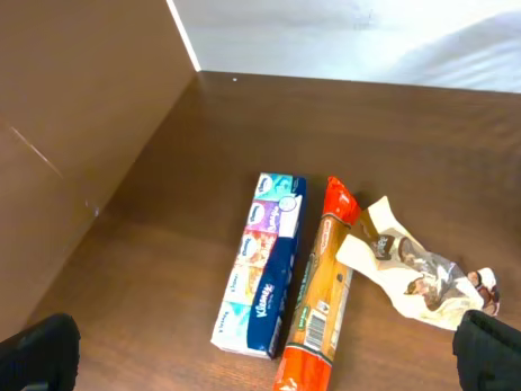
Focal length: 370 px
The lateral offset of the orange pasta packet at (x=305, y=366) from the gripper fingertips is 1 inch right.
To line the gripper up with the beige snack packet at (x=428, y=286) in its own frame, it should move 7 inches right and 9 inches down.
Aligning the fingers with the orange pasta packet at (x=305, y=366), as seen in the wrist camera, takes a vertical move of 11 inches down.
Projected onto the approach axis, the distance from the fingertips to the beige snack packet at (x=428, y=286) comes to 12 inches.
